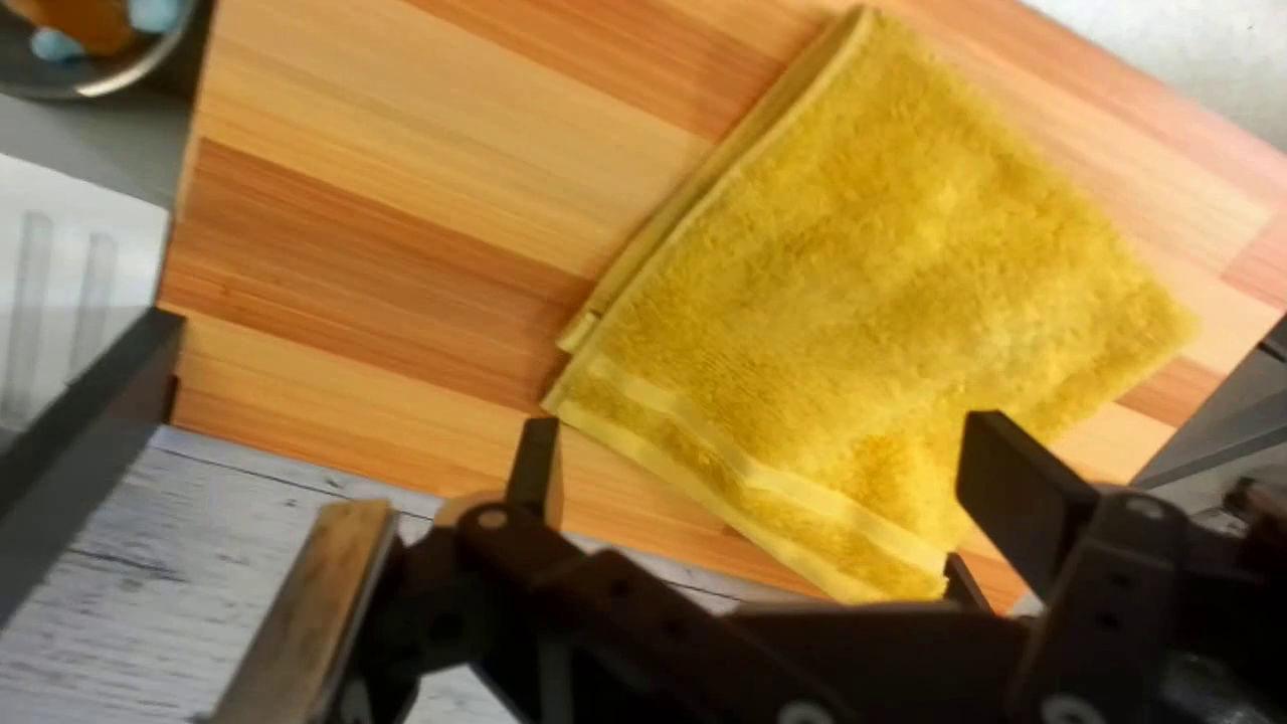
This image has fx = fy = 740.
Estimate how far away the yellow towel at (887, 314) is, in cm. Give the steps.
Actual span ≈ 17.3 cm
Opposite edges: (708, 509), (1037, 152)
Span in the image = √((1037 − 708)² + (509 − 152)²) = 485 px
Depth = focal length × actual span / span in the image = 740 × 17.3 / 485 = 26.4 cm
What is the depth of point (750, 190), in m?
0.246
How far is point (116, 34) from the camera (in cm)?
25.9
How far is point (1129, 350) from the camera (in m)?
0.272
